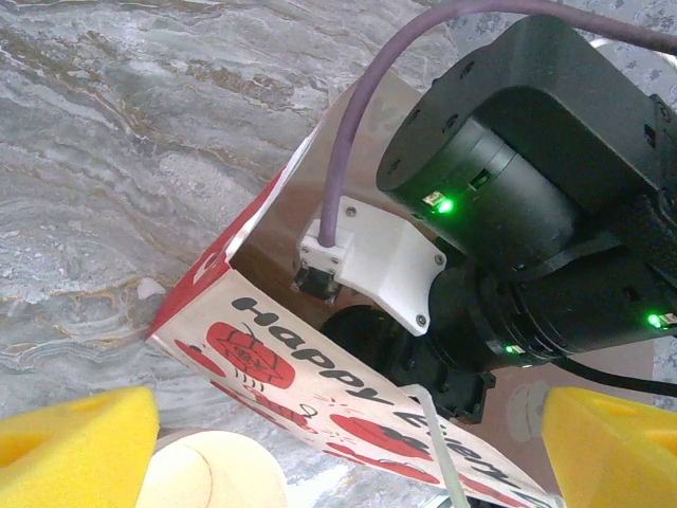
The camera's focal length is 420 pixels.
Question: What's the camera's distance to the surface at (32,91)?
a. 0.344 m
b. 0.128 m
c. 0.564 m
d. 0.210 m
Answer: a

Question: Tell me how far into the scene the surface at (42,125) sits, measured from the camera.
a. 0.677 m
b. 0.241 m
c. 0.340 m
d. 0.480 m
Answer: c

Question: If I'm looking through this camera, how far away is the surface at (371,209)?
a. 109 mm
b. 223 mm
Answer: b

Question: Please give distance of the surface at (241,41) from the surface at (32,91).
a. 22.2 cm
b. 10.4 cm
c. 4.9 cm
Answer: a

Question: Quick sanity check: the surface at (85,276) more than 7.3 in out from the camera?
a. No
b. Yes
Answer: b

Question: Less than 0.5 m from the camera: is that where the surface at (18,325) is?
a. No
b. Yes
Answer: b

